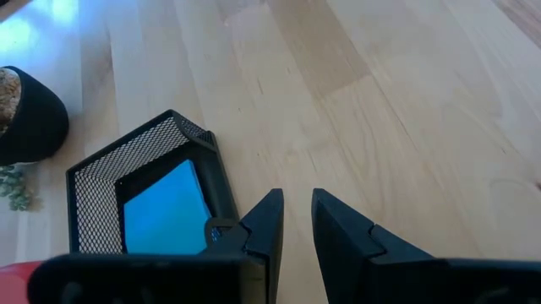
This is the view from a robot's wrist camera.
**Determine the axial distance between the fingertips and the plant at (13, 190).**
165 mm

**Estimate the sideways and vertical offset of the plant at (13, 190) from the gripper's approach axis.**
Left: 292 mm, down: 82 mm

